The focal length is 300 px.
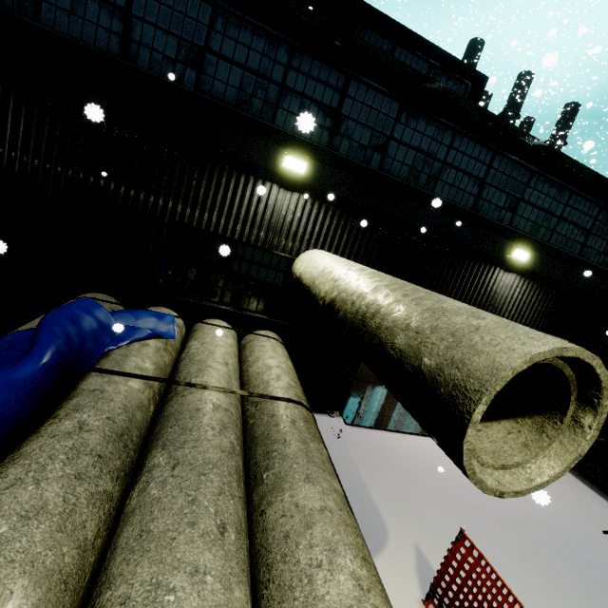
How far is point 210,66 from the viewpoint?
5477 millimetres

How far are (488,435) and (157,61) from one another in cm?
719

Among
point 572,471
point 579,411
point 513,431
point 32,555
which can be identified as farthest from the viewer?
point 572,471

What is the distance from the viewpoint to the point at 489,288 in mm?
8000

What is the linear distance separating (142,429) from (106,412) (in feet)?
1.54

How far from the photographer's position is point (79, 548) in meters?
1.98

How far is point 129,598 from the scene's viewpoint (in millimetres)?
1729

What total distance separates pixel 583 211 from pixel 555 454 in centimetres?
916

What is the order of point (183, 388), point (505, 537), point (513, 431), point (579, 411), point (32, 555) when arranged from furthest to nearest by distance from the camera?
1. point (505, 537)
2. point (183, 388)
3. point (513, 431)
4. point (579, 411)
5. point (32, 555)

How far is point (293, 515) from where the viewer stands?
8.41 ft

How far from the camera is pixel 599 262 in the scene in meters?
8.81

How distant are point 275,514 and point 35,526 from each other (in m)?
1.66

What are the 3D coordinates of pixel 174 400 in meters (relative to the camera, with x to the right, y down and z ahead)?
(-1.56, 1.16, 3.66)

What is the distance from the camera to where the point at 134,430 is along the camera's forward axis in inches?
121

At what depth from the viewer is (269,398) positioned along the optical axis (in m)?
4.02

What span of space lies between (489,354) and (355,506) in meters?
4.63

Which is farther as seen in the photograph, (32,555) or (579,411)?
(579,411)

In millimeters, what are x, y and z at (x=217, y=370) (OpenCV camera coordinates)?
(-1241, 956, 4340)

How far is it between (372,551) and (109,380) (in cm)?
437

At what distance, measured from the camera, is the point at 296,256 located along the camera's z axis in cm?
662

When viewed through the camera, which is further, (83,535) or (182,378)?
(182,378)

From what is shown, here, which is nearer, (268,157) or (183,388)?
(183,388)

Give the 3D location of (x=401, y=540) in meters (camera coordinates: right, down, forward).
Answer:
(1.54, 3.74, 4.82)
